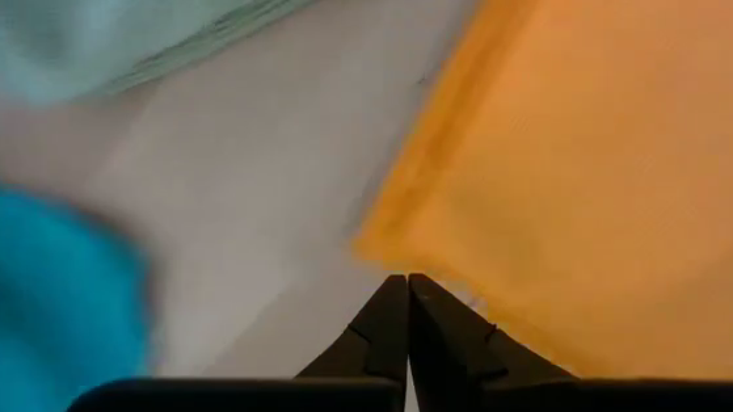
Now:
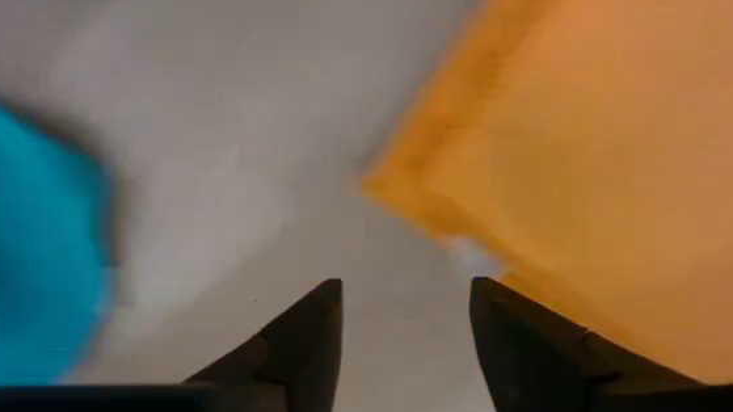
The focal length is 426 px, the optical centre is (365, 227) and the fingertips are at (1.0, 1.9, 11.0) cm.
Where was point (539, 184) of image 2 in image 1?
[498, 230]
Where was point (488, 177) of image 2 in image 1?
[455, 229]
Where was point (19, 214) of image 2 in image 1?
[71, 290]
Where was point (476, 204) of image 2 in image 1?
[448, 253]
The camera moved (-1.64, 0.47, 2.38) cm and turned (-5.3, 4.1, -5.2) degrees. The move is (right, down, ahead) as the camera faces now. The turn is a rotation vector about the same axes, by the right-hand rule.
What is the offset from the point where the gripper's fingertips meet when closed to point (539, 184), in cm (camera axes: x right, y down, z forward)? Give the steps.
In image 1: (498, 230)
Lens distortion: small
Without the rotation = (498, 230) rotated by (5.3, -4.1, 5.2) degrees = (466, 201)
Shift in x = 466 − 539 = -73 px
Pixels from centre = 466 − 365 = 101 px
Depth = (focal length × move right − pixels from centre × move ahead) / shift = (426 × (-1.64) − 101 × 2.38) / (-73) = (-698.64 − 240.38) / (-73) = -939.02 / (-73) = 12.9 cm
Right of the camera = (x − centre x) × depth / focal length = (539 − 365) × 12.9 / 426 = 5.3 cm
Down from the camera = (y − centre y) × depth / focal length = (184 − 227) × 12.9 / 426 = -1.3 cm
Offset = (right, down, depth) − fingertips = (5.3, -1.3, 12.9) − (1.0, 1.9, 11.0) = (4.3, -3.2, 1.9) cm
Between the fingers? no
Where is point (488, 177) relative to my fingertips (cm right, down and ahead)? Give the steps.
In image 1: (455, 229)
Lens distortion: small
Without the rotation = (455, 229) rotated by (5.3, -4.1, 5.2) degrees = (425, 196)
Shift in x = 425 − 488 = -63 px
Pixels from centre = 425 − 365 = 60 px
Depth = (focal length × move right − pixels from centre × move ahead) / shift = (426 × (-1.64) − 60 × 2.38) / (-63) = (-698.64 − 142.8) / (-63) = -841.44 / (-63) = 13.4 cm
Right of the camera = (x − centre x) × depth / focal length = (488 − 365) × 13.4 / 426 = 3.9 cm
Down from the camera = (y − centre y) × depth / focal length = (177 − 227) × 13.4 / 426 = -1.6 cm
Offset = (right, down, depth) − fingertips = (3.9, -1.6, 13.4) − (1.0, 1.9, 11.0) = (2.9, -3.5, 2.4) cm
Between the fingers? no
